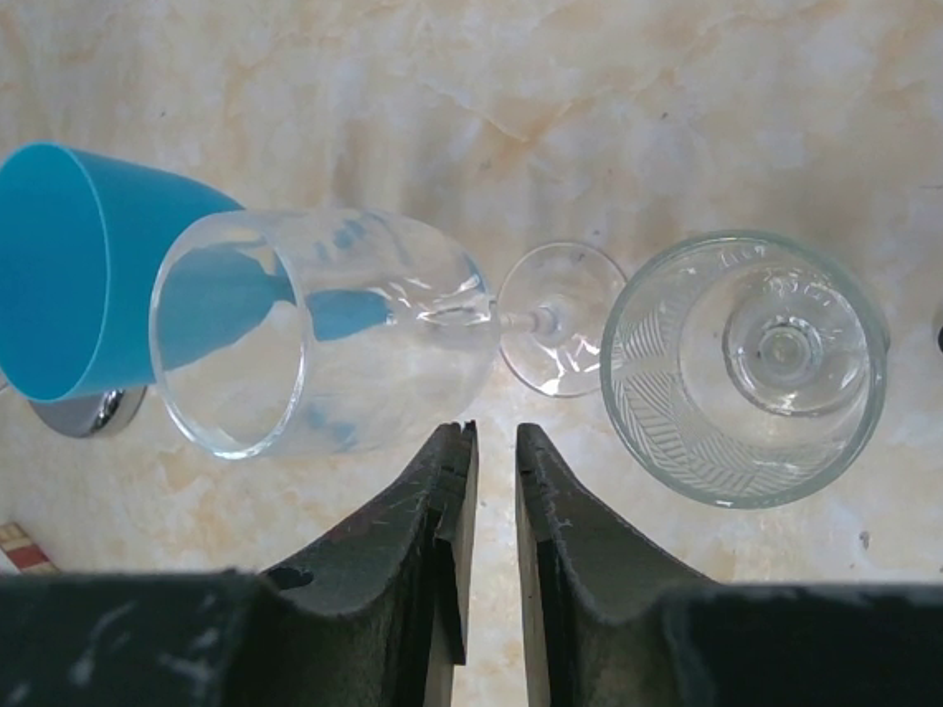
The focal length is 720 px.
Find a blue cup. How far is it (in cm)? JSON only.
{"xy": [113, 225], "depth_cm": 21.4}
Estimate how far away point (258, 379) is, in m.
0.18
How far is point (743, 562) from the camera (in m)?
0.28
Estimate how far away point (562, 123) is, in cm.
31.5
